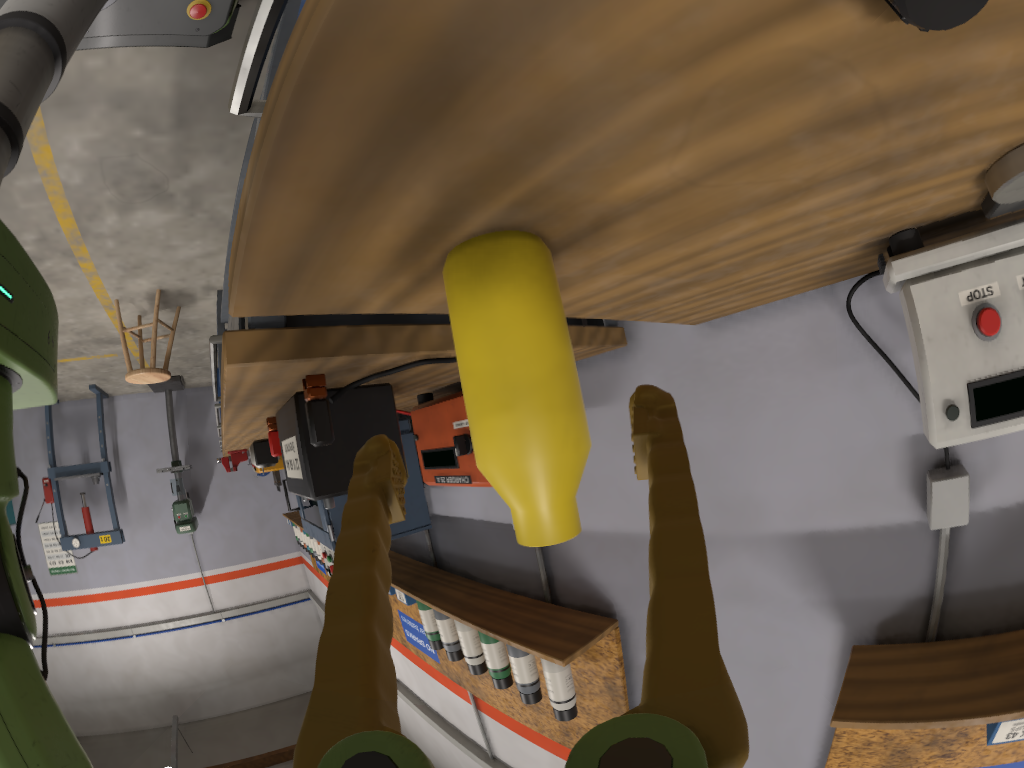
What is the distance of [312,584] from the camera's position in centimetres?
415.5

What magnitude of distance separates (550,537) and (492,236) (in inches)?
6.43

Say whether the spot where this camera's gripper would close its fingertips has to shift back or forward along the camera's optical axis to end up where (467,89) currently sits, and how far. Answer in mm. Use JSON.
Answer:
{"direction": "back", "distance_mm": 67}

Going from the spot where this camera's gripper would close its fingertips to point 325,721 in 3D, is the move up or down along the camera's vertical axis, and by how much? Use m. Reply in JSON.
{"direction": "down", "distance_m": 0.032}

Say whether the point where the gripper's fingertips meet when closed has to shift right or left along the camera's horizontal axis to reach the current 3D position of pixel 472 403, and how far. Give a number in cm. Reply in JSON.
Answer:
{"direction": "left", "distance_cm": 2.2}

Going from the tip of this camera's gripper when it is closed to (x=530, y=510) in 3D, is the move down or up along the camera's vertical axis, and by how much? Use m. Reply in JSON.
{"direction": "down", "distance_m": 0.045}

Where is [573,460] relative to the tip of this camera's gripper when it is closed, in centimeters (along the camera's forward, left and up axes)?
(3.5, -3.0, -1.7)

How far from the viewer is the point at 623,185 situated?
0.596 ft

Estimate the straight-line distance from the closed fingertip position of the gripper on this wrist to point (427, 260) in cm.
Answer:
12.3

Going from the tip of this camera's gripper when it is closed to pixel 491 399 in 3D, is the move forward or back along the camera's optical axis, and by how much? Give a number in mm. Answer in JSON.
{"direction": "forward", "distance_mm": 35}

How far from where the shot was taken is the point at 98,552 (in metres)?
2.705

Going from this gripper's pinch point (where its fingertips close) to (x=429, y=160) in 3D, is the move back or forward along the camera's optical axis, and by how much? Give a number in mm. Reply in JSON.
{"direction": "back", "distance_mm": 33}

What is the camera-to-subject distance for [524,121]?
0.412ft

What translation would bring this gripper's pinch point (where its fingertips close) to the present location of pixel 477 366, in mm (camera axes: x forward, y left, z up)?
(39, 19, 31)

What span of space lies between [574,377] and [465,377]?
0.190 feet

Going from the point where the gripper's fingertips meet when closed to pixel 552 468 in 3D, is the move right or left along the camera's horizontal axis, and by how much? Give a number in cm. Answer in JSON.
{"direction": "right", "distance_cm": 1.9}

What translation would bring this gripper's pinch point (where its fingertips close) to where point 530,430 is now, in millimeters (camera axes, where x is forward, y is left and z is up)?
(29, -8, 0)

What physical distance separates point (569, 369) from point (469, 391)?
2.12 inches

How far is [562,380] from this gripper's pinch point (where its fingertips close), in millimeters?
51

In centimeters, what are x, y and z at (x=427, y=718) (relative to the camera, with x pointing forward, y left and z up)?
(187.8, 50.5, -200.1)
